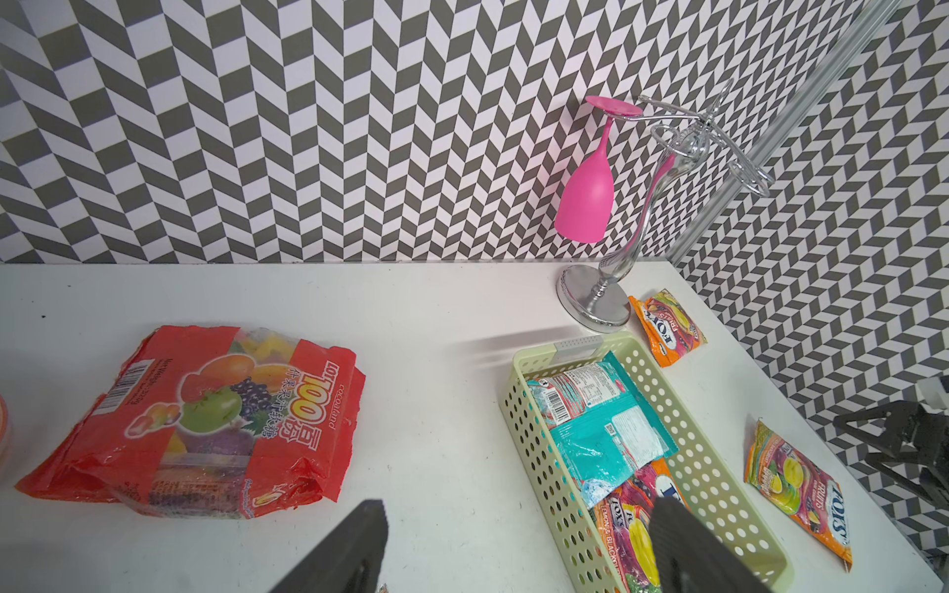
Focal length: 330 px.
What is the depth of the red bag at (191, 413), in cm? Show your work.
Actual span: about 15.7 cm
Endpoints: (185, 515), (197, 327)
Span in the image = sqrt((197 - 185)^2 + (515 - 327)^2) = 188 px
Distance from the camera = focal length * actual span / span in the image = 330 * 15.7 / 188 = 27.6 cm
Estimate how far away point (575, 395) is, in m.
0.39
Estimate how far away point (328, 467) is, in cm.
28.0
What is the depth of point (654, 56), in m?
0.46
